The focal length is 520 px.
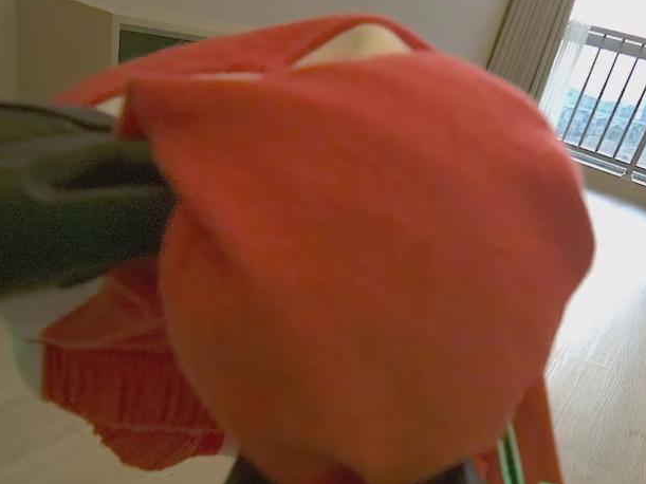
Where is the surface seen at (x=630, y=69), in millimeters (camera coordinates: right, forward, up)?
(1903, 3112, 1069)

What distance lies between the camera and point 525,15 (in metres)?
3.148

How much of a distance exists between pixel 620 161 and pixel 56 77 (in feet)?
10.589

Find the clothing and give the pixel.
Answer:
[362, 277]

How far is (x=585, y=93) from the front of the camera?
3.278m

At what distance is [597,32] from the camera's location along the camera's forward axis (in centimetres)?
318.2

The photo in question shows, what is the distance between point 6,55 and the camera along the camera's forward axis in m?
1.342

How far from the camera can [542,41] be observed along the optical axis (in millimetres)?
3122

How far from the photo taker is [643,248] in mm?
2203

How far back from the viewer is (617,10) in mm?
3096

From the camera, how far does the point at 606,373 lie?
1195 millimetres

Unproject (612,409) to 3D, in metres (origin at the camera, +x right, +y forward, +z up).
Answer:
(0.604, 1.064, -0.351)
